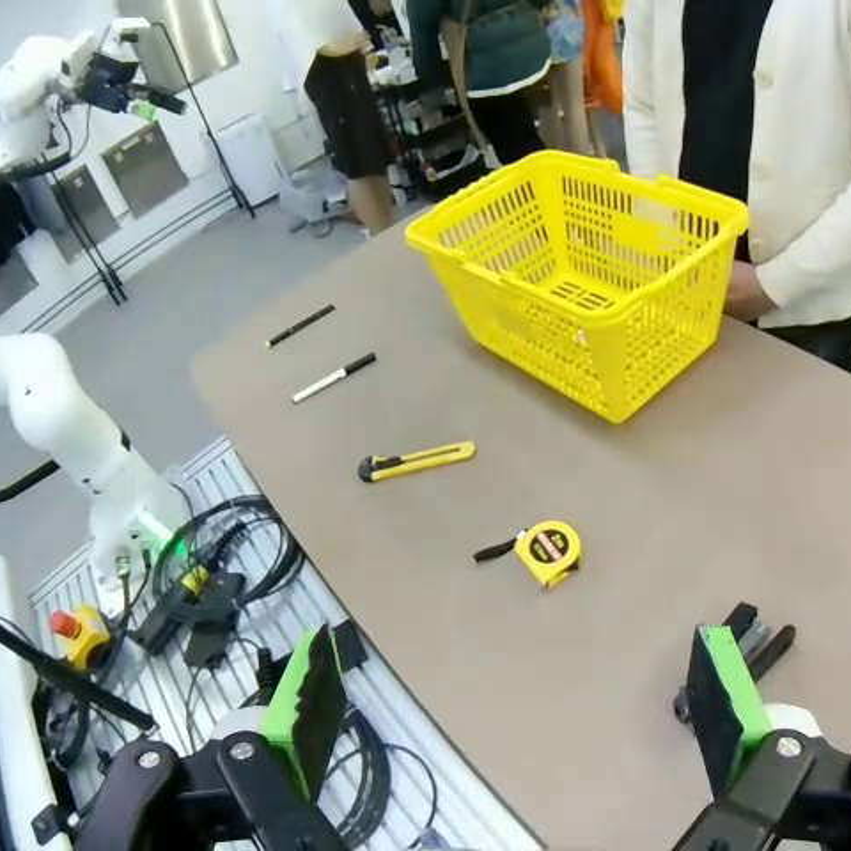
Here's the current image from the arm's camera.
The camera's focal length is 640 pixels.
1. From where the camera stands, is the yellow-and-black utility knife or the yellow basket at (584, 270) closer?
The yellow-and-black utility knife is nearer.
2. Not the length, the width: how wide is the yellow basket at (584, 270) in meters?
0.393m or so.
